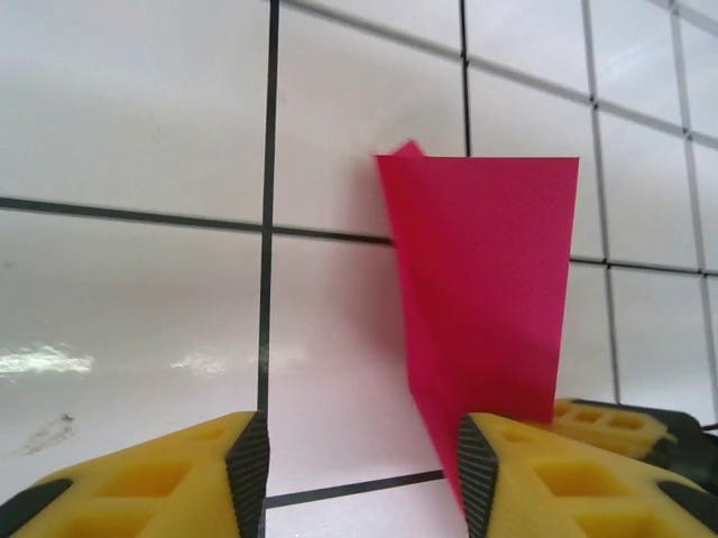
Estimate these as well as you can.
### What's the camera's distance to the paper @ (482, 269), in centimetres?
14.5 centimetres

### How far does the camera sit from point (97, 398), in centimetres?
14.0 centimetres

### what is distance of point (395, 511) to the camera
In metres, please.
0.179 metres

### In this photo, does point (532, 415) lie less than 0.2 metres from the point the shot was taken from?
Yes

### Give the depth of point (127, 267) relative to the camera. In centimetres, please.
14.8 centimetres

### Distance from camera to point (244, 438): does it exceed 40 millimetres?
Yes

